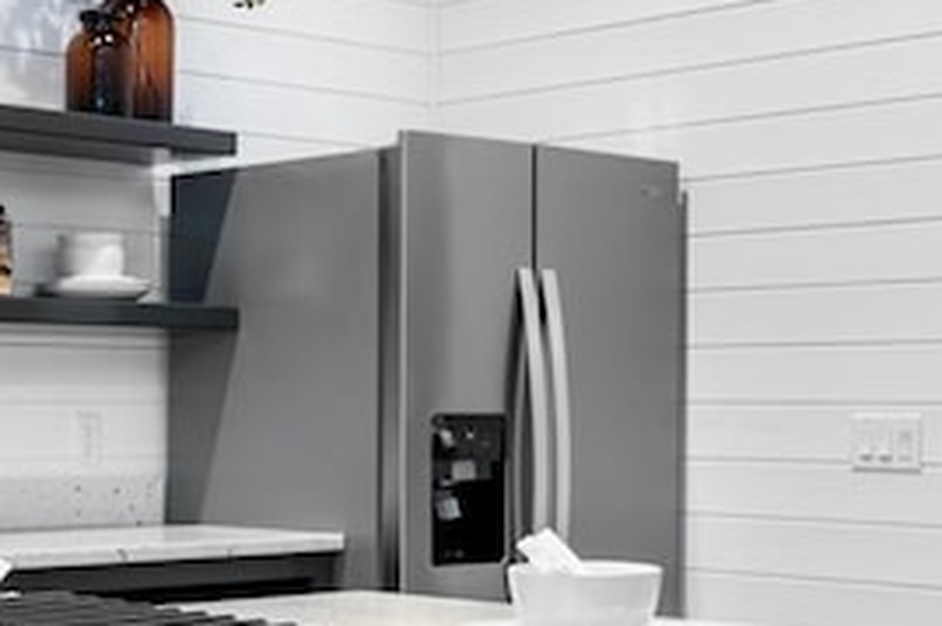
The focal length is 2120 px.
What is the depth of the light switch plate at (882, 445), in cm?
450.0
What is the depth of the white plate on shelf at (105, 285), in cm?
461.7
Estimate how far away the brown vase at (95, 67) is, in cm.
461.7
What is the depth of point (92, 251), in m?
4.645
